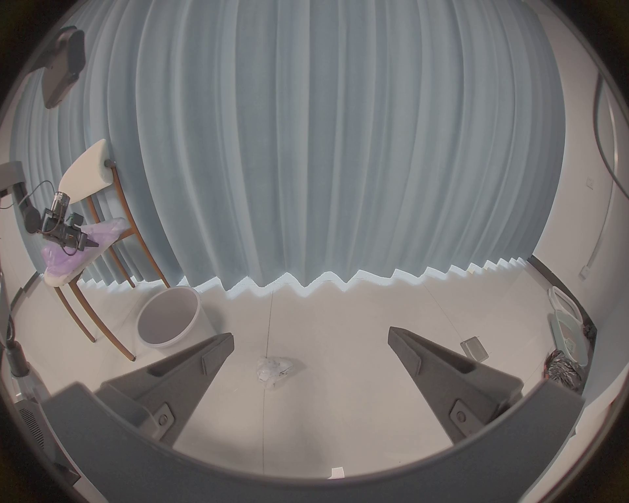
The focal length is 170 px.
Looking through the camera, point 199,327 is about 39.2 centimetres away.
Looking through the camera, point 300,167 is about 48.5 centimetres away.
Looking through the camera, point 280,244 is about 70.9 centimetres away.
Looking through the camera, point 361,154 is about 48.9 centimetres away.
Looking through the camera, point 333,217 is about 64.0 centimetres away.
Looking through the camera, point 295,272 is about 75.7 centimetres away.
